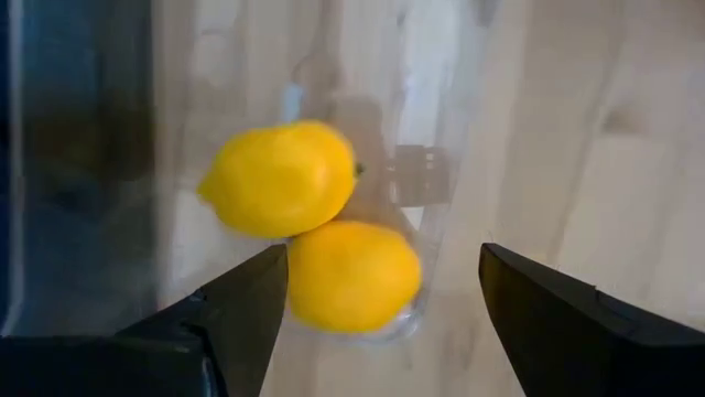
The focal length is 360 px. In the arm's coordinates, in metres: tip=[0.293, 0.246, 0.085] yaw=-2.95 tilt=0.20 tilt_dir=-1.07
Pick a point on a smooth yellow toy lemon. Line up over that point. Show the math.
Smooth yellow toy lemon: at (278, 185)
Going straight down, the gripper lands at: (381, 204)
Error right in the picture ~ -0.042 m
Error up in the picture ~ 0.017 m
Picture right, in the arm's axes = (cos(yaw), sin(yaw)) = (cos(-2.95), sin(-2.95)) = (-0.982, -0.190)
Picture up, in the arm's axes = (-sin(yaw), cos(yaw)) = (0.190, -0.982)
Move = error right * picture right + error up * picture up = -0.042 * (-0.982, -0.190) + 0.017 * (0.190, -0.982) = (0.044, -0.009) m
Target = tip + move = (0.293, 0.246) + (0.044, -0.009) = (0.337, 0.237) m
Distance to move = sqrt(0.044**2 + (-0.009)**2) = 0.045 m
Lined up before the move (within 0.02 m)? 0.045 >= 0.02, so no
